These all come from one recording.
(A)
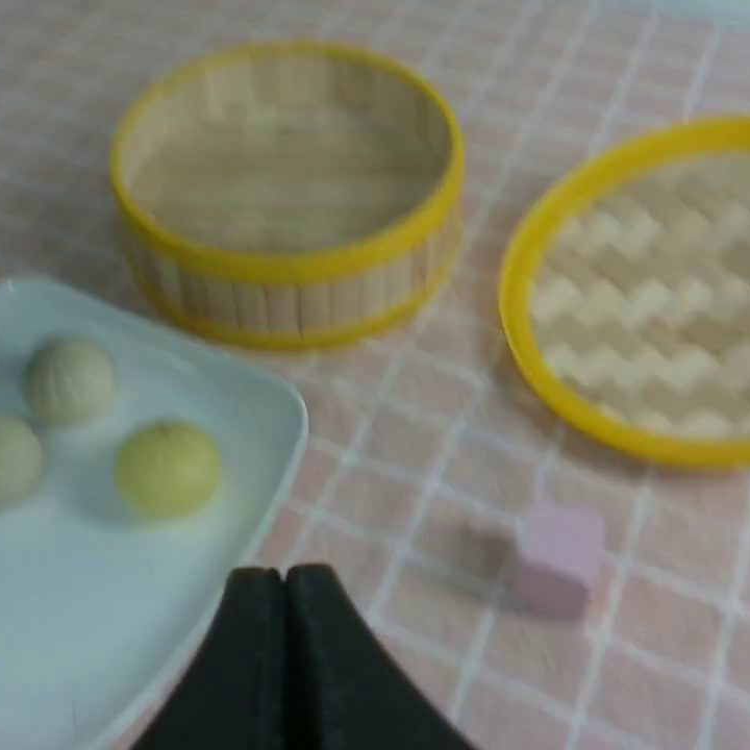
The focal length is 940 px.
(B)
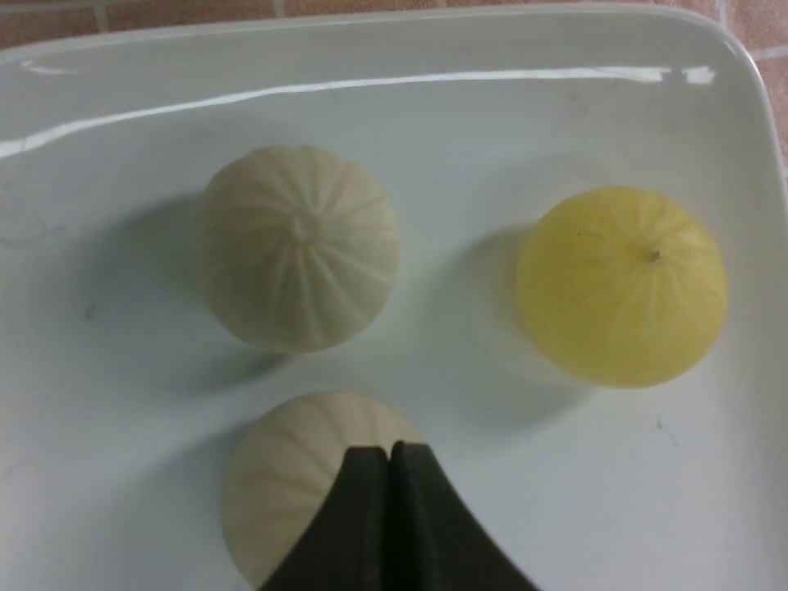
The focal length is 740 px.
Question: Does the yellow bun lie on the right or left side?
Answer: right

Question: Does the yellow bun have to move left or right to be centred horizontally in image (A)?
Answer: right

